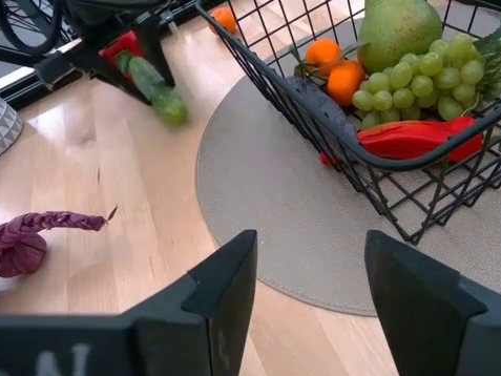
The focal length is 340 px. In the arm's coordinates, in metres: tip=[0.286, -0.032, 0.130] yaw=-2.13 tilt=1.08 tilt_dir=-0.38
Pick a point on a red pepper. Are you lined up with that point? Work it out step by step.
Red pepper: pixel (419, 137)
Going straight down, the gripper lands at: (366, 355)
Gap right in the picture ≈ 0.067 m
Gap up in the picture ≈ 0.145 m
Picture right, in the arm's axes = (cos(yaw), sin(yaw)) = (cos(-2.13), sin(-2.13)) = (-0.531, -0.848)
Picture up, in the arm's axes = (-sin(yaw), cos(yaw)) = (0.848, -0.531)
Move = gap right * picture right + gap up * picture up = 0.067 * (-0.531, -0.848) + 0.145 * (0.848, -0.531) = (0.087, -0.134) m
Target = tip + move = (0.286, -0.032) + (0.087, -0.134) = (0.373, -0.166) m
Length of the move = sqrt(0.087^2 + (-0.134)^2) = 0.160 m
Lined up (within 0.02 m)? 0.160 >= 0.02, so no
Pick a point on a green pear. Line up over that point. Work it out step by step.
Green pear: pixel (397, 25)
Going straight down, the gripper lands at: (366, 355)
Gap right in the picture ≈ 0.075 m
Gap up in the picture ≈ 0.248 m
Picture right, in the arm's axes = (cos(yaw), sin(yaw)) = (cos(-2.13), sin(-2.13)) = (-0.531, -0.848)
Picture up, in the arm's axes = (-sin(yaw), cos(yaw)) = (0.848, -0.531)
Move = gap right * picture right + gap up * picture up = 0.075 * (-0.531, -0.848) + 0.248 * (0.848, -0.531) = (0.170, -0.195) m
Target = tip + move = (0.286, -0.032) + (0.170, -0.195) = (0.456, -0.227) m
Length of the move = sqrt(0.170^2 + (-0.195)^2) = 0.259 m
Lined up already (within 0.02 m)? 0.259 >= 0.02, so no
